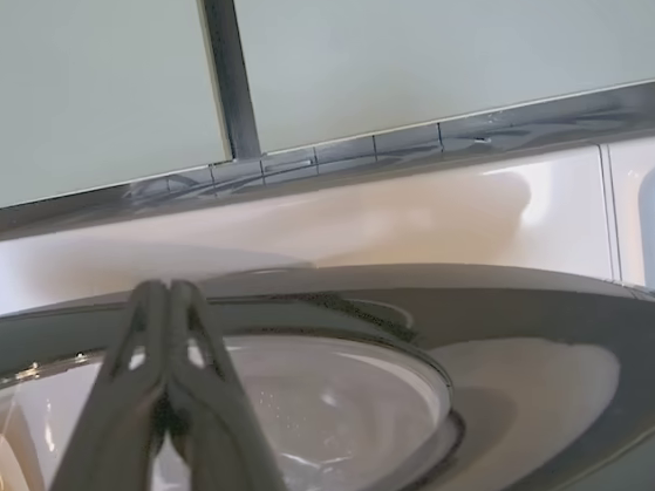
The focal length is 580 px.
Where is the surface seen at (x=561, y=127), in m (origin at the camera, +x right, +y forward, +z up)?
(0.159, 0.451, 0.084)

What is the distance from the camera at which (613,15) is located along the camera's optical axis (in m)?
0.394

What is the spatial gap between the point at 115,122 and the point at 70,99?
0.057 metres

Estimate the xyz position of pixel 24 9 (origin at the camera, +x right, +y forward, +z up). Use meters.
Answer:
(-0.287, 0.492, 0.230)

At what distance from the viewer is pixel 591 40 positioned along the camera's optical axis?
399 mm

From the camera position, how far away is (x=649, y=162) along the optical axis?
0.419m

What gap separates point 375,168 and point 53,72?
1.023ft

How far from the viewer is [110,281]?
0.535 m

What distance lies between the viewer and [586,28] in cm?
39.8

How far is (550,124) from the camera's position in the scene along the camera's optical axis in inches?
17.83

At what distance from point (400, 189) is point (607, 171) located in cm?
12.8

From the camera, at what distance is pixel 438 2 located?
0.413m

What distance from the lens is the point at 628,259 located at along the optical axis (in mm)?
434

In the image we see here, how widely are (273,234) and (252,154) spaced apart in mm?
70

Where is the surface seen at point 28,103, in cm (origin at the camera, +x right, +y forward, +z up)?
(-29.1, 51.3, 14.1)

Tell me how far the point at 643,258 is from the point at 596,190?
0.053 metres

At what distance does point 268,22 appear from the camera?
44.1 cm

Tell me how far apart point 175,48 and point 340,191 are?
18.3 centimetres
